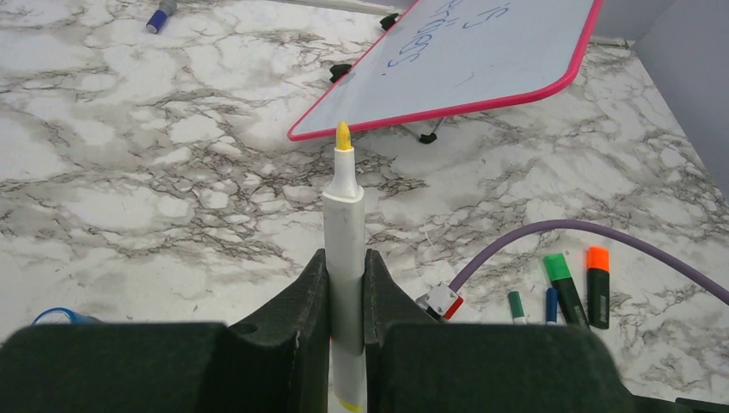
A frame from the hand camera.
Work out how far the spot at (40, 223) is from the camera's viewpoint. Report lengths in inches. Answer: It's roughly 13.8 in from the lens.
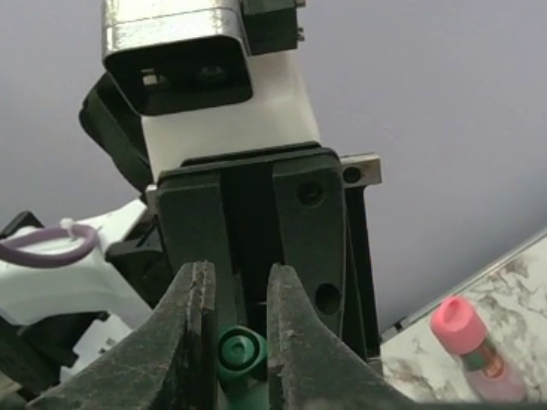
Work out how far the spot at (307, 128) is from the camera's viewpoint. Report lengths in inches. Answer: It's roughly 8.5 in from the lens.
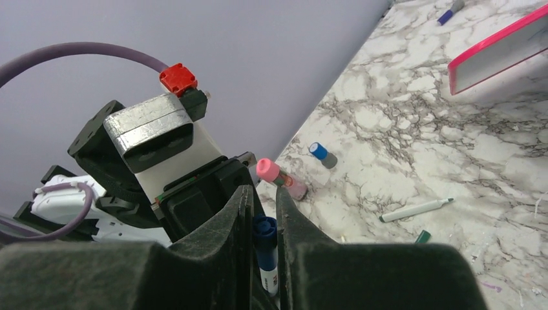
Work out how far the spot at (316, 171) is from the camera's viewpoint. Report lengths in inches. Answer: It's roughly 25.3 in from the lens.
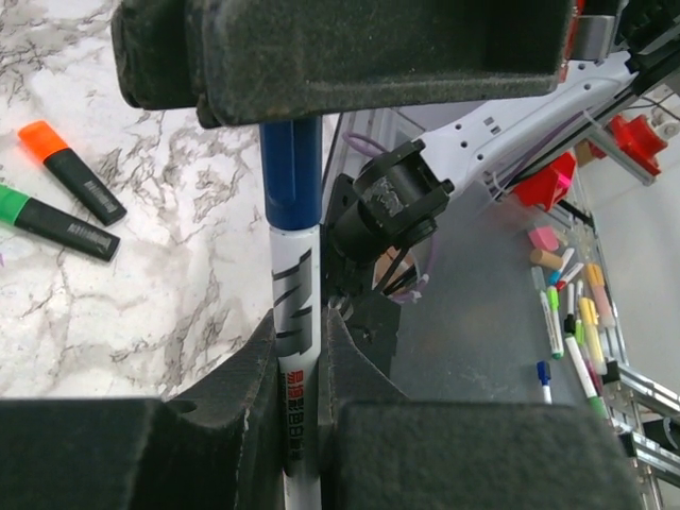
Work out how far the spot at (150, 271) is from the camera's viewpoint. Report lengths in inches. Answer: It's roughly 15.6 in from the lens.
